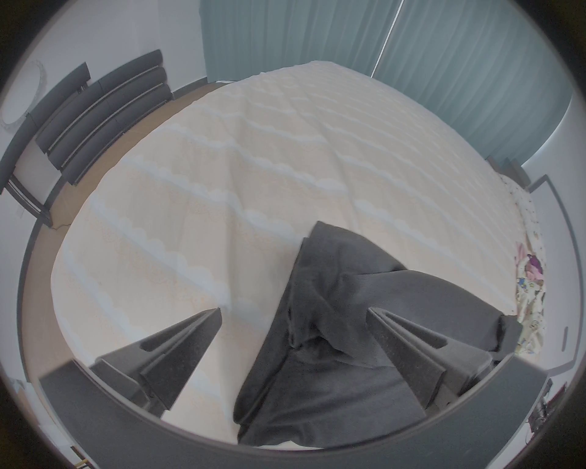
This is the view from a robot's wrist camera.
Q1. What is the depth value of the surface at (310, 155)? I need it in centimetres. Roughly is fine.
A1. Estimated at 19 cm.

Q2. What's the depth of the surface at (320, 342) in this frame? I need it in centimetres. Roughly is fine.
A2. About 11 cm.

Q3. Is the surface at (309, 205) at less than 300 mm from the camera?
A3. yep

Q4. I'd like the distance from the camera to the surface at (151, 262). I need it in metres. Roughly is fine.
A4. Maybe 0.11 m.

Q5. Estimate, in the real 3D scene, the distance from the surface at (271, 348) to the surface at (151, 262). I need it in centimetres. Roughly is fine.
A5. I get 13 cm.

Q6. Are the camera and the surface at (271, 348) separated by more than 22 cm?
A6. nope

